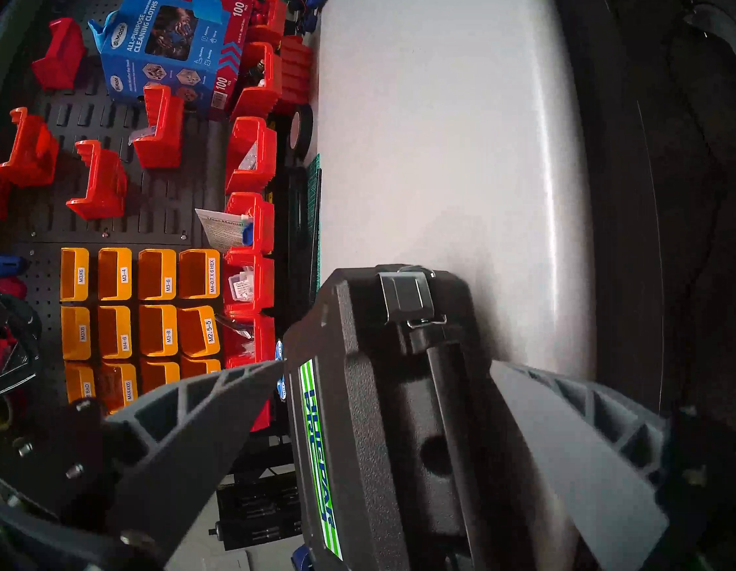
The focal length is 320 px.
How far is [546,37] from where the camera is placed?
18.4cm

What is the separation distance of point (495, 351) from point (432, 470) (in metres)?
0.10

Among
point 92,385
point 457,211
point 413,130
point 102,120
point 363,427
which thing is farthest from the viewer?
point 102,120

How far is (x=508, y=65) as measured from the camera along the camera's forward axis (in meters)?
0.21

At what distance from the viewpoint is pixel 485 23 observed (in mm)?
226

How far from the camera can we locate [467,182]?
0.26 metres

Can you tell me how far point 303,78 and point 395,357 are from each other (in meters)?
0.69

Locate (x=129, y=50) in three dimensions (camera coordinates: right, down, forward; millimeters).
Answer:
(-390, -377, 417)

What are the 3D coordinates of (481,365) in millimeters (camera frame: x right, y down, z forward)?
(88, 62, 241)

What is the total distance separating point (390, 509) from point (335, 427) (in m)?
0.06

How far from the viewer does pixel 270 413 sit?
569 mm

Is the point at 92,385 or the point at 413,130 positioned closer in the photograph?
the point at 413,130

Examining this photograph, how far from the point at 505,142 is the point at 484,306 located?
0.407 feet

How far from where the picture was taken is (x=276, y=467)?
2.012 ft

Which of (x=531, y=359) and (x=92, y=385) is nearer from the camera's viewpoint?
(x=531, y=359)

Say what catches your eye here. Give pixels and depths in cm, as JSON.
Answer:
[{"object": "tool box", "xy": [374, 454], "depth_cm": 17.8}, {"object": "latch", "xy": [407, 299], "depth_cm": 20.4}]

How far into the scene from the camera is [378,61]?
0.39m

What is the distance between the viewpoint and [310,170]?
25.20 inches
